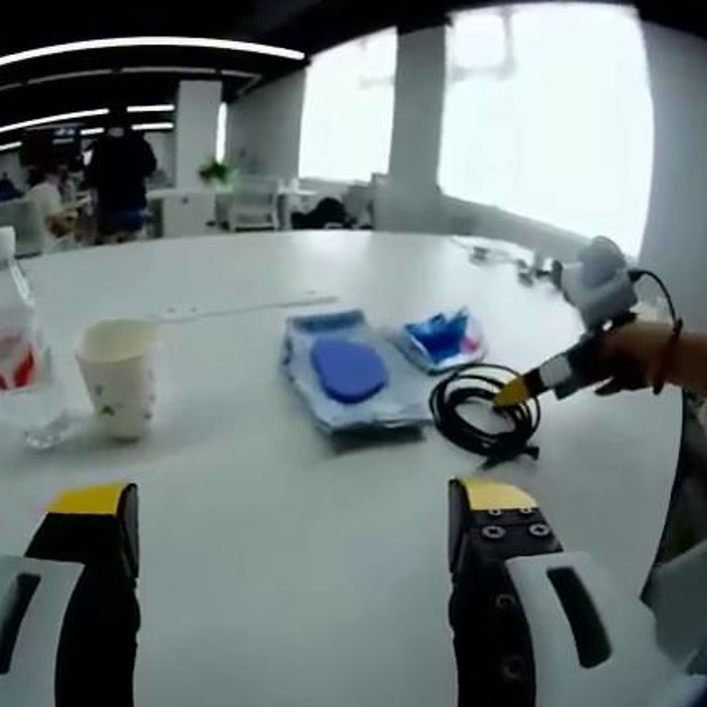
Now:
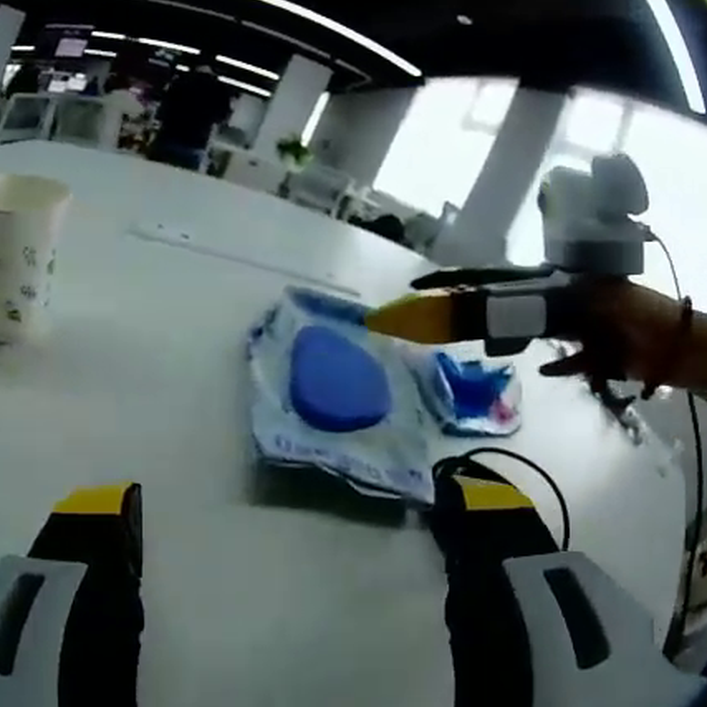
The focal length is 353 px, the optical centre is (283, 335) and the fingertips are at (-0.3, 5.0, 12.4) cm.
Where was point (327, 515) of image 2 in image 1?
[376, 446]
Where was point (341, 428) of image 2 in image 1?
[364, 397]
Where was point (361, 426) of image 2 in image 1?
[375, 391]
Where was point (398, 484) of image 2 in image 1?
[409, 415]
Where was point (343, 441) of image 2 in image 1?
[368, 404]
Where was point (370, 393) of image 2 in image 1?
[372, 370]
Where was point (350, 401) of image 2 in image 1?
[362, 380]
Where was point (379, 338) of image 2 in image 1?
[363, 329]
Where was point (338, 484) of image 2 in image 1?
[376, 427]
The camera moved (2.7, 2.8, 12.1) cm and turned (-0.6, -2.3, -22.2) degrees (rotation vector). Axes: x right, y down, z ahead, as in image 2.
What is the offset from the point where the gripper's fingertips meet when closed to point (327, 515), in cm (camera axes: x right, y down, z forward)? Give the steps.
Same point in image 1: (376, 446)
Lens distortion: too large to triangulate
Depth by eye ≈ 15.0 cm
Right of the camera ≈ 2.0 cm
Down from the camera ≈ 8.5 cm
From the fingertips = (right, down, depth) - fingertips = (2.0, 8.5, 15.0) - (-0.3, 5.0, 12.4) = (2.3, 3.5, 2.6) cm
Between the fingers? no
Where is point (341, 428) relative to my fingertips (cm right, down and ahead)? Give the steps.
Same point in image 1: (364, 397)
Lens distortion: small
Corrected for the turn = (364, 397) rotated by (0.6, 2.3, 22.2) degrees = (349, 423)
Parallax in x = 349 - 341 = 8 px, too small to triangulate
Depth by eye ≈ 19.7 cm
Right of the camera = (x - centre x) * depth / focal length = (341 - 283) * 19.7 / 353 = 3.2 cm
Down from the camera = (y - centre y) * depth / focal length = (428 - 335) * 19.7 / 353 = 5.2 cm
From the fingertips = (right, down, depth) - fingertips = (3.2, 5.2, 19.7) - (-0.3, 5.0, 12.4) = (3.5, 0.2, 7.3) cm
Between the fingers? no
